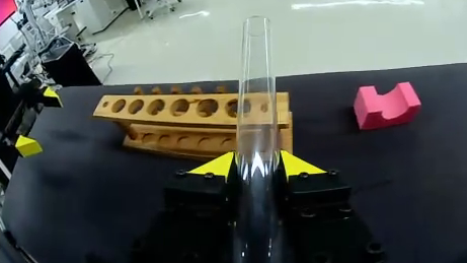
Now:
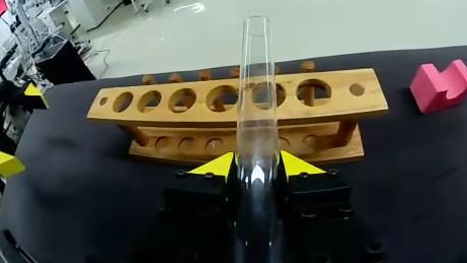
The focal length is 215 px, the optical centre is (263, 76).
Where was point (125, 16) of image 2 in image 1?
[130, 21]
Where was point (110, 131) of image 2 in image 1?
[113, 127]
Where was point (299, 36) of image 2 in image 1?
[297, 48]
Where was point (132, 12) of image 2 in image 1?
[137, 18]
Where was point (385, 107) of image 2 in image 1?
[285, 123]
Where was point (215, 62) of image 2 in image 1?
[215, 71]
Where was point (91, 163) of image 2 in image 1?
[94, 152]
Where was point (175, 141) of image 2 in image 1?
[157, 137]
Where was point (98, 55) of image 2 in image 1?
[103, 58]
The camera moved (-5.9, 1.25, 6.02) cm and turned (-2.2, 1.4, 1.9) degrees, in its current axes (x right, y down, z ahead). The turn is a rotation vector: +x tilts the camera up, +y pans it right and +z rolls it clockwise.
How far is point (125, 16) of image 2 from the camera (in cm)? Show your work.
Match in image 1: (130, 21)
Lens distortion: too large to triangulate
Estimated depth ≈ 258.6 cm
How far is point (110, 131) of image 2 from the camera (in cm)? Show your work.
Match in image 1: (113, 127)
Lens distortion: too large to triangulate
Estimated depth ≈ 22.7 cm
